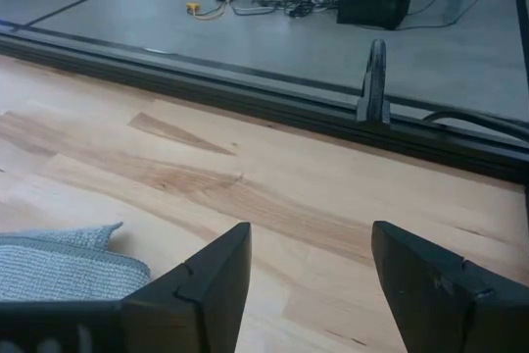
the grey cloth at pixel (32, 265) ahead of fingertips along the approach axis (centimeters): 4.0
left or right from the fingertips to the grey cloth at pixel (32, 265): left
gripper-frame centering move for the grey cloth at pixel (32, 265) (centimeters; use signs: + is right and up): (-13.8, -4.3)
